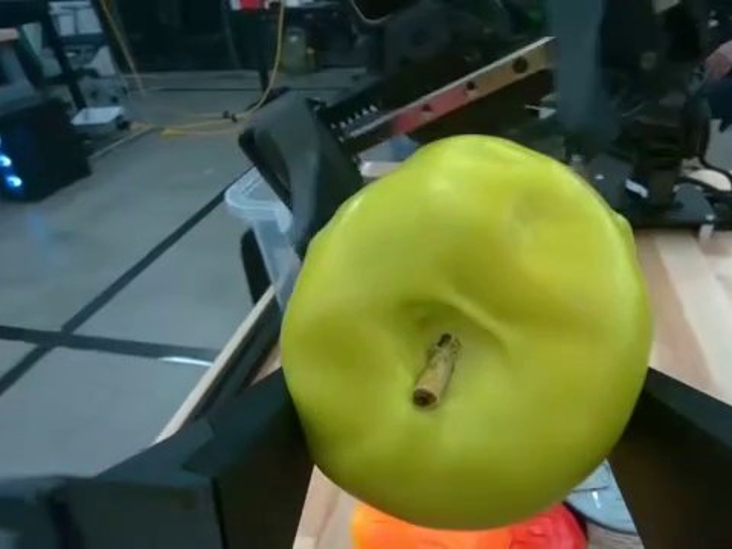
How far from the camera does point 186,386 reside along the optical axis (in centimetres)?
163.5

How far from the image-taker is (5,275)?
2406mm

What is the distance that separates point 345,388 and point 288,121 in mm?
144

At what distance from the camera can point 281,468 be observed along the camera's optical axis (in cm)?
7.8

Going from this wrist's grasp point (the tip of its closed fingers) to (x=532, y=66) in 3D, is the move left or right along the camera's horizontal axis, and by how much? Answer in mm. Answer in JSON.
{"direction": "right", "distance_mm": 40}

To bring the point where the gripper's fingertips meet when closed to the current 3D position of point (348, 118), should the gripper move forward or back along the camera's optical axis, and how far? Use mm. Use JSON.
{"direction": "forward", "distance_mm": 101}

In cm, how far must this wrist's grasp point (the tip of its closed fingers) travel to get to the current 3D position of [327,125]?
13.7

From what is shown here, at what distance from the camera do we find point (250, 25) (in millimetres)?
4677

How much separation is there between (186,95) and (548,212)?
545.4 centimetres

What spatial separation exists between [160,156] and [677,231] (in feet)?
12.022

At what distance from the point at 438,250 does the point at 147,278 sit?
2.379m

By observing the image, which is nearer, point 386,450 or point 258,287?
point 386,450

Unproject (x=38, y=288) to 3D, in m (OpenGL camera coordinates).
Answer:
(-1.402, -0.064, -2.270)

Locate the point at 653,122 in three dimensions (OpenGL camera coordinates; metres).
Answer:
(0.297, 0.157, -0.481)

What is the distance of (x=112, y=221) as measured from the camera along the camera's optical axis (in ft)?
9.162

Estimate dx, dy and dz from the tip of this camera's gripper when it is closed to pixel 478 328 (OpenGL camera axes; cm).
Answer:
(-0.4, 1.2, 3.2)

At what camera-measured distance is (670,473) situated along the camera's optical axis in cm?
7.2

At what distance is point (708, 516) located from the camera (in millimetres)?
64

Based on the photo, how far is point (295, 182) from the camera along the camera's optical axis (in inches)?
7.27

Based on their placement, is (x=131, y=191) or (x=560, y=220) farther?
(x=131, y=191)

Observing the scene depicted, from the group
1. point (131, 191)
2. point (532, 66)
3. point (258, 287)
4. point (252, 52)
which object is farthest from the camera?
point (252, 52)

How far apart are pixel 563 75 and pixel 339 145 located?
100 mm

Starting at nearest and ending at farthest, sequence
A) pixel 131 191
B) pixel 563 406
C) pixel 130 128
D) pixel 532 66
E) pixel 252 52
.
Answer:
1. pixel 563 406
2. pixel 532 66
3. pixel 131 191
4. pixel 130 128
5. pixel 252 52

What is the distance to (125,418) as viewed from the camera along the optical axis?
1550mm

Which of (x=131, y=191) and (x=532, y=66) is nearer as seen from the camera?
(x=532, y=66)

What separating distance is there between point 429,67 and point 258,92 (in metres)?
5.048

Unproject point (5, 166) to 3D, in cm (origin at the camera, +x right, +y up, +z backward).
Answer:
(-205.2, 61.5, -303.9)
